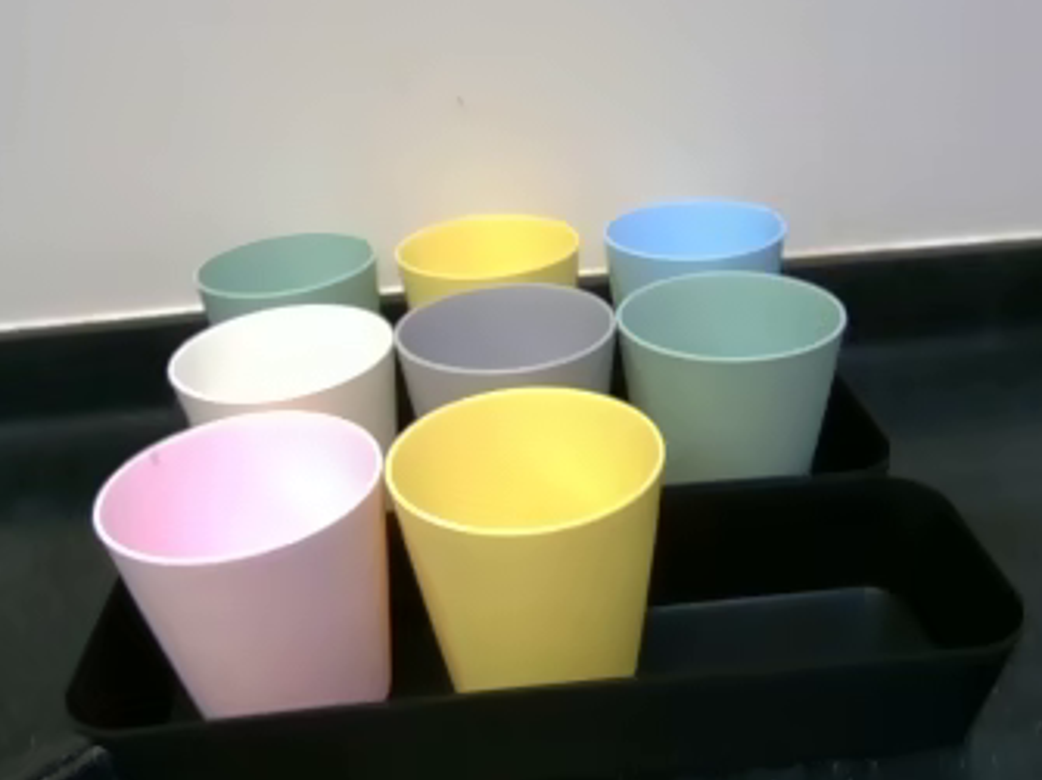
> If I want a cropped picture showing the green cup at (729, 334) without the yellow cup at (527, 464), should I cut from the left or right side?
Left.
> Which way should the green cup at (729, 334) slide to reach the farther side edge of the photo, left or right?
Left.
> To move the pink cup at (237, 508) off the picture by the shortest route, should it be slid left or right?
Left.
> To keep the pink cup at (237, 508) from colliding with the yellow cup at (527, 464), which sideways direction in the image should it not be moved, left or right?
Right.
